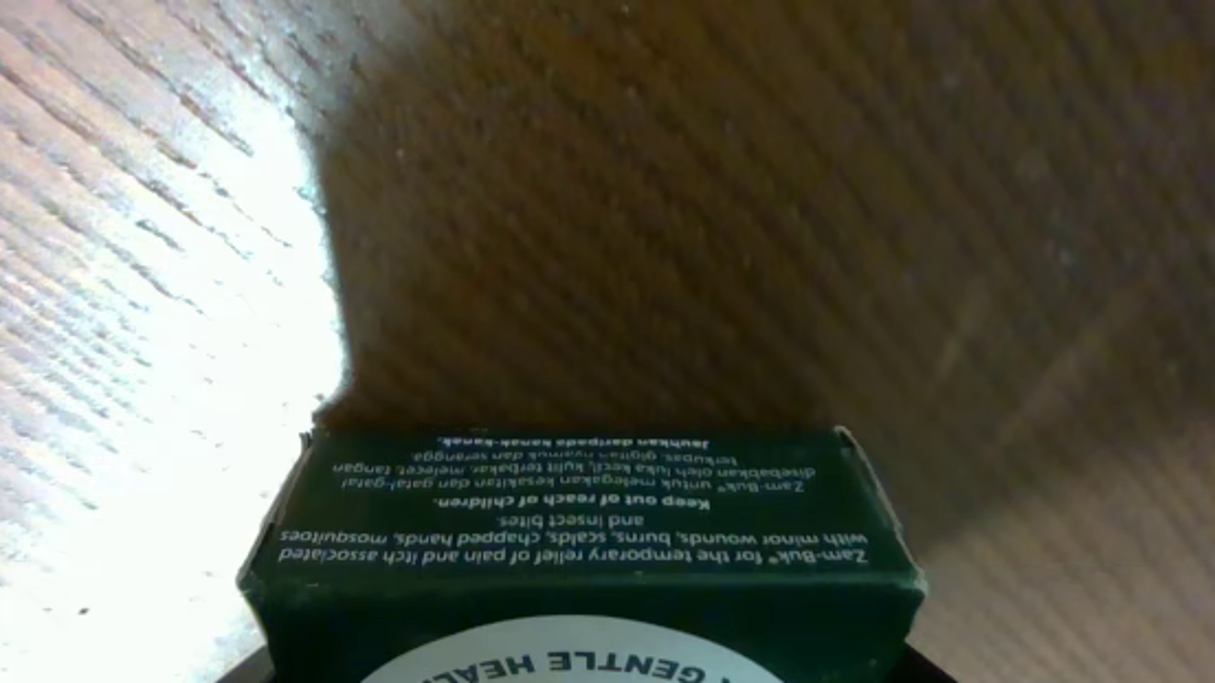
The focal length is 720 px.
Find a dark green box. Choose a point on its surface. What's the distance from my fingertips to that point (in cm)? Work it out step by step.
Where the fingertips would meet: at (556, 649), depth ≈ 9.5 cm
Dark green box: at (581, 552), depth ≈ 6.6 cm
Ahead = object depth − fingertip depth = 6.6 − 9.5 = -2.9 cm
Right of the fingertips ≈ 0.3 cm
Down from the fingertips ≈ -1.9 cm
Distance = √(ahead² + right² + down²) = √((-2.9)² + 0.3² + (-1.9)²) = 3.5 cm
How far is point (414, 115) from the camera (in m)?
0.07
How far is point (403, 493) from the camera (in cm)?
7.4
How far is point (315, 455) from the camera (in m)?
0.08
